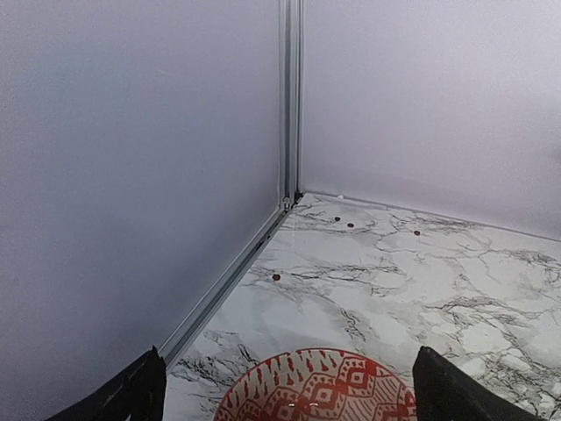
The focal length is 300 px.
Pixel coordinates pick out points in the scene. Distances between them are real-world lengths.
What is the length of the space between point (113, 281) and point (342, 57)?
43.6 cm

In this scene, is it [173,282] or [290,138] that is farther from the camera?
[290,138]

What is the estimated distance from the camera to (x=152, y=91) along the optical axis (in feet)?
0.702

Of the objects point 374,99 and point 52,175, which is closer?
point 52,175

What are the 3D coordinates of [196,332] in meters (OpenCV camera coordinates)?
(-0.084, 0.109, 0.255)

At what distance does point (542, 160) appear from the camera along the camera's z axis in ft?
1.178

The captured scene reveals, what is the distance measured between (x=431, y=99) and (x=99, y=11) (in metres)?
0.440

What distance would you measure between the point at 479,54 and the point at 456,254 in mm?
303

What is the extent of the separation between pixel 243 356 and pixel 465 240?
0.341m

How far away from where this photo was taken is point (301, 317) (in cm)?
27.1

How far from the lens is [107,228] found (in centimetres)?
19.7

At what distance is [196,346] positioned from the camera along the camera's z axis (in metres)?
0.238

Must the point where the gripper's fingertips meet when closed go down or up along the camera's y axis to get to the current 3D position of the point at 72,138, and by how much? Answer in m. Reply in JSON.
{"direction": "up", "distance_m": 0.105}

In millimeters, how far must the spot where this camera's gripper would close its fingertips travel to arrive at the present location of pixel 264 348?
160

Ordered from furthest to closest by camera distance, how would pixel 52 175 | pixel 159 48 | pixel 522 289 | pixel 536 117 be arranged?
pixel 536 117 → pixel 522 289 → pixel 159 48 → pixel 52 175

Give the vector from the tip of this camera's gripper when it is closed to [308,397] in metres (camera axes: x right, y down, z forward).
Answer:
(0.015, 0.073, 0.086)

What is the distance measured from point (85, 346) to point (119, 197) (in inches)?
4.79

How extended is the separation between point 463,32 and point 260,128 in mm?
349

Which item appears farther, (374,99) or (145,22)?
(374,99)

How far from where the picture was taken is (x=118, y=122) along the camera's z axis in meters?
0.190

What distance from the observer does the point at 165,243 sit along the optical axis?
265mm

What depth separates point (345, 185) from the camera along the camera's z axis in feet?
1.703

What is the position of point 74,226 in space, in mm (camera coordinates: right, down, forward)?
(-146, 7, 167)

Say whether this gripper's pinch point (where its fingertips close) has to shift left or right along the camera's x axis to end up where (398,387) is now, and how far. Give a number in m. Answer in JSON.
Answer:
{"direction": "right", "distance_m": 0.067}

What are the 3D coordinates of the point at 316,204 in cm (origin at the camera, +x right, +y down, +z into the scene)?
(4.9, -1.9, 47.1)

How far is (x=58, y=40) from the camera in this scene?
0.124m

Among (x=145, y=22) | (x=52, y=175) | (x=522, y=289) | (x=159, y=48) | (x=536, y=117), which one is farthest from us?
(x=536, y=117)
